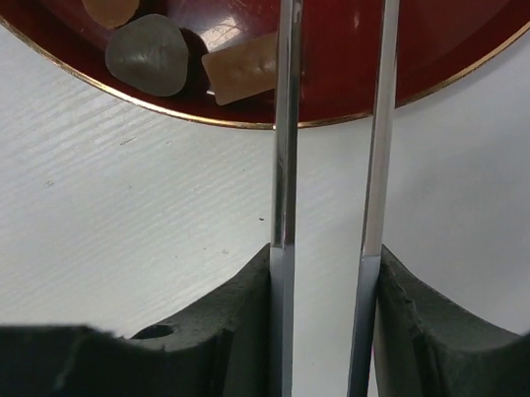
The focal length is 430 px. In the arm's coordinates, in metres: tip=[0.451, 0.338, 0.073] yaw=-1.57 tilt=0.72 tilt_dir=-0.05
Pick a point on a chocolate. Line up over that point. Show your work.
Chocolate: at (239, 67)
Where the gripper would land: (320, 216)
Error right in the image ≈ -0.033 m
Error up in the image ≈ 0.067 m
Image right, in the arm's axes = (cos(yaw), sin(yaw)) = (cos(-1.57), sin(-1.57)) = (0.001, -1.000)
Image up, in the arm's axes = (-sin(yaw), cos(yaw)) = (1.000, 0.001)
Move = error right × image right + error up × image up = -0.033 × (0.001, -1.000) + 0.067 × (1.000, 0.001) = (0.067, 0.033) m
Goal = tip + move = (0.451, 0.338) + (0.067, 0.033) = (0.518, 0.371) m
Distance to move = √(0.067² + 0.033²) = 0.075 m
Already lined up (within 0.02 m)? 0.075 ≥ 0.02, so no
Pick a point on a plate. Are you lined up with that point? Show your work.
Plate: at (471, 6)
Where the gripper would land: (320, 216)
Error right in the image ≈ 0.066 m
Error up in the image ≈ 0.095 m
Image right, in the arm's axes = (cos(yaw), sin(yaw)) = (cos(-1.57), sin(-1.57)) = (0.001, -1.000)
Image up, in the arm's axes = (-sin(yaw), cos(yaw)) = (1.000, 0.001)
Move = error right × image right + error up × image up = 0.066 × (0.001, -1.000) + 0.095 × (1.000, 0.001) = (0.095, -0.066) m
Goal = tip + move = (0.451, 0.338) + (0.095, -0.066) = (0.546, 0.272) m
Distance to move = √(0.095² + (-0.066)²) = 0.116 m
Lined up (within 0.02 m)? 0.116 ≥ 0.02, so no
